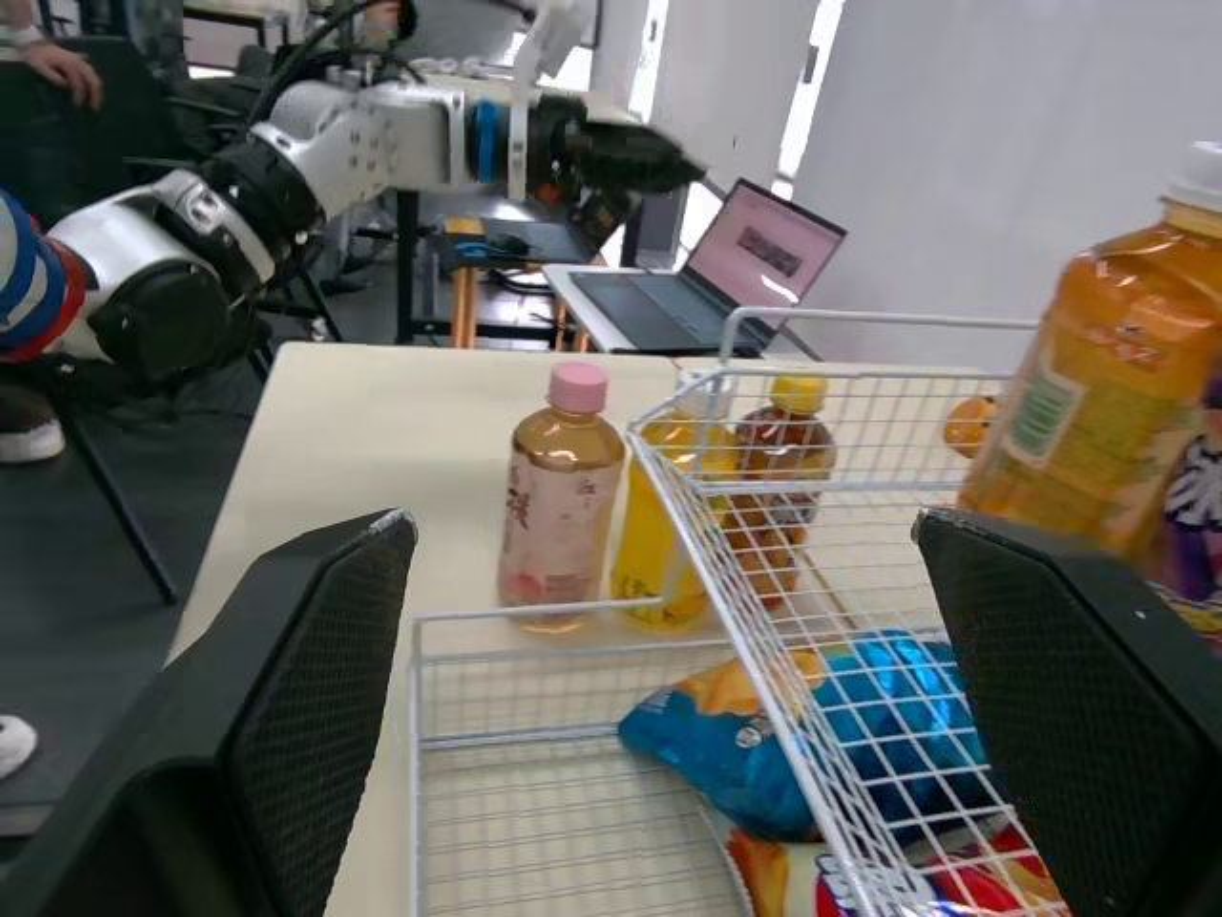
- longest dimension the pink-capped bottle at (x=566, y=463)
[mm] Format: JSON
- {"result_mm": 136}
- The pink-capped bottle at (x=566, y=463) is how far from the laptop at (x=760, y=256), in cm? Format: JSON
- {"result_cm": 99.1}
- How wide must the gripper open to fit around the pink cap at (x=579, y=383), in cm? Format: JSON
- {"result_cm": 3.0}
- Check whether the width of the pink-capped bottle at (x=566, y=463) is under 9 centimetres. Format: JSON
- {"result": true}
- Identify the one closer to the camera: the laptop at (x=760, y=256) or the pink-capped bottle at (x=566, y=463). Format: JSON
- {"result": "pink-capped bottle"}
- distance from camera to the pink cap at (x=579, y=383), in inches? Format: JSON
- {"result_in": 15.2}
